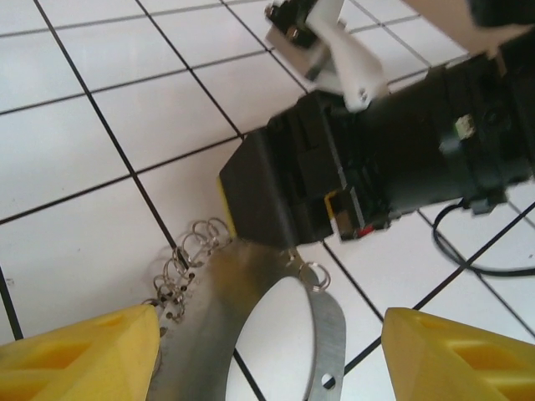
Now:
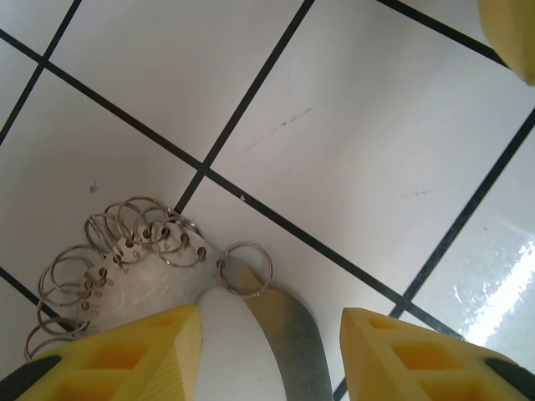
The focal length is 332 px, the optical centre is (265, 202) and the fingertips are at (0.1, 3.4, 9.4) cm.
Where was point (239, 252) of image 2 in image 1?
[313, 266]
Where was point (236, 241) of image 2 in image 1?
[313, 260]
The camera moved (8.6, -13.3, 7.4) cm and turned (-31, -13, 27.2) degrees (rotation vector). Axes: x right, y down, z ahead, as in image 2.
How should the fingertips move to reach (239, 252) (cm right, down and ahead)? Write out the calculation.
In image 1: (313, 266)
Lens distortion: small
Corrected for the turn = (313, 266) rotated by (31, 13, -27.2) degrees = (380, 30)
Disparity in y = 30 - 252 = -222 px
Pixels from centre = 30 - 202 = -172 px
Depth = (focal length * move down - pixels from centre * move ahead) / disparity = (332 * (-13.3) - (-172) * 7.4) / (-222) = (-4415.6 - (-1272.8)) / (-222) = -3142.8 / (-222) = 14.2 cm
Right of the camera = (x - centre x) * depth / focal length = (239 - 265) * 14.2 / 332 = -1.1 cm
Down from the camera = (y - centre y) * depth / focal length = (252 - 202) * 14.2 / 332 = 2.1 cm
Offset = (right, down, depth) - fingertips = (-1.1, 2.1, 14.2) - (0.1, 3.4, 9.4) = (-1.2, -1.3, 4.8) cm
Between the fingers? no
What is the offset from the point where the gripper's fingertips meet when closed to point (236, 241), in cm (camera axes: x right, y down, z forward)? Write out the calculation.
In image 1: (313, 260)
Lens distortion: small
Corrected for the turn = (313, 260) rotated by (31, 13, -27.2) degrees = (378, 24)
Disparity in y = 24 - 241 = -217 px
Pixels from centre = 24 - 202 = -178 px
Depth = (focal length * move down - pixels from centre * move ahead) / disparity = (332 * (-13.3) - (-178) * 7.4) / (-217) = (-4415.6 - (-1317.2)) / (-217) = -3098.4 / (-217) = 14.3 cm
Right of the camera = (x - centre x) * depth / focal length = (236 - 265) * 14.3 / 332 = -1.2 cm
Down from the camera = (y - centre y) * depth / focal length = (241 - 202) * 14.3 / 332 = 1.7 cm
Offset = (right, down, depth) - fingertips = (-1.2, 1.7, 14.3) - (0.1, 3.4, 9.4) = (-1.3, -1.7, 4.9) cm
Between the fingers? no
